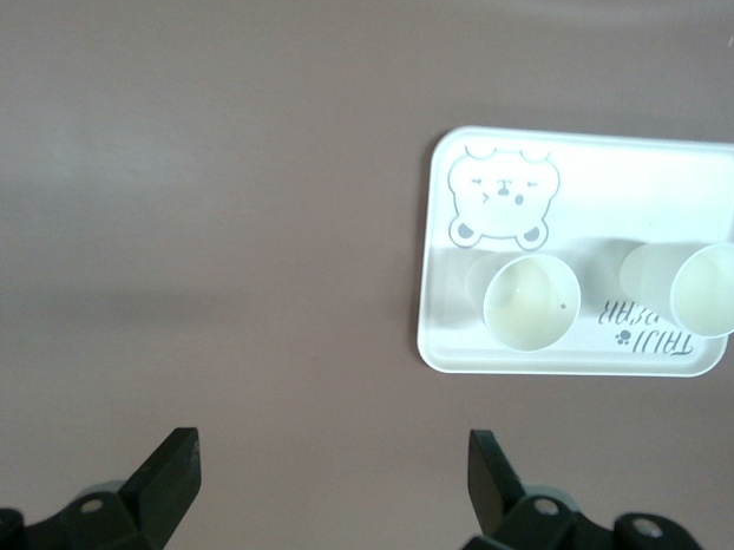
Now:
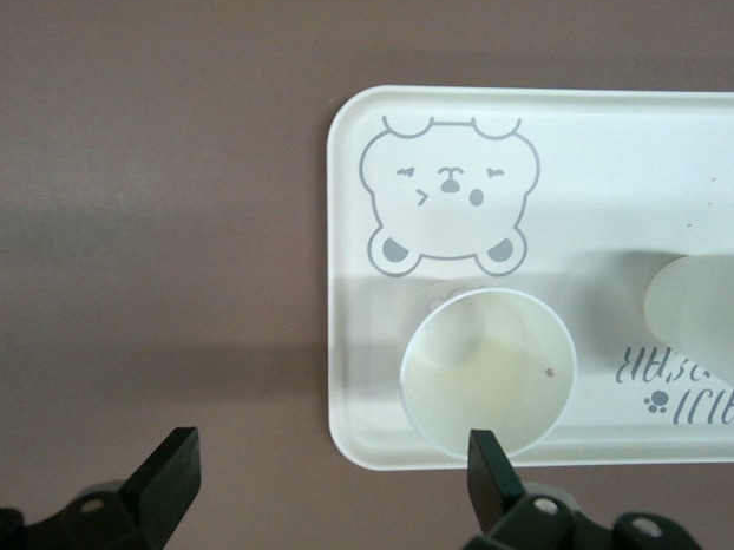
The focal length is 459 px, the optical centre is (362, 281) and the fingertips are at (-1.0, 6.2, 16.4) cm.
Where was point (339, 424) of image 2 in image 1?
[423, 342]
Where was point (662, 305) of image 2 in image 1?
[631, 274]
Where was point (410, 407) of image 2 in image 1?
[485, 322]
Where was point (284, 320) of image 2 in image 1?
[392, 274]
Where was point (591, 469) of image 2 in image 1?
[577, 379]
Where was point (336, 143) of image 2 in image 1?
[436, 161]
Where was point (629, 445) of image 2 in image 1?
[603, 364]
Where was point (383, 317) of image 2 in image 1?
[455, 274]
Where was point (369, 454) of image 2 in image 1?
[442, 363]
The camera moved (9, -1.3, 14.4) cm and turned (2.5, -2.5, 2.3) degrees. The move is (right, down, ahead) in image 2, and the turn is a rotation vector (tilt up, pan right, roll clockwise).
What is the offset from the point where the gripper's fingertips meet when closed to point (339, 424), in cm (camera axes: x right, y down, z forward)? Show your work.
Same point in image 1: (423, 342)
Lens distortion: small
Without the rotation = (423, 342) rotated by (-2.5, 2.5, -2.3) degrees = (447, 360)
Shift in x = 447 - 339 = 108 px
Pixels from centre = 447 - 362 = 85 px
Depth = (focal length * move right - pixels from centre * move ahead) / shift = (459 * 9 - 85 * 14.4) / 108 = (4131 - 1224) / 108 = 2907 / 108 = 26.9 cm
Right of the camera = (x - centre x) * depth / focal length = (339 - 362) * 26.9 / 459 = -1.3 cm
Down from the camera = (y - centre y) * depth / focal length = (424 - 281) * 26.9 / 459 = 8.4 cm
From the fingertips = (right, down, depth) - fingertips = (-1.3, 8.4, 26.9) - (-1.0, 6.2, 16.4) = (-0.3, 2.2, 10.5) cm
Between the fingers? no
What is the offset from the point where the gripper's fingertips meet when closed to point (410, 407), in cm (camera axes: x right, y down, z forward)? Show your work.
Same point in image 1: (485, 322)
Lens distortion: small
Without the rotation = (485, 322) rotated by (-2.5, 2.5, -2.3) degrees = (509, 337)
Shift in x = 509 - 410 = 99 px
Pixels from centre = 509 - 362 = 147 px
Depth = (focal length * move right - pixels from centre * move ahead) / shift = (459 * 9 - 147 * 14.4) / 99 = (4131 - 2116.8) / 99 = 2014.2 / 99 = 20.3 cm
Right of the camera = (x - centre x) * depth / focal length = (410 - 362) * 20.3 / 459 = 2.1 cm
Down from the camera = (y - centre y) * depth / focal length = (407 - 281) * 20.3 / 459 = 5.6 cm
From the fingertips = (right, down, depth) - fingertips = (2.1, 5.6, 20.3) - (-1.0, 6.2, 16.4) = (3.1, -0.6, 3.9) cm
Between the fingers? no
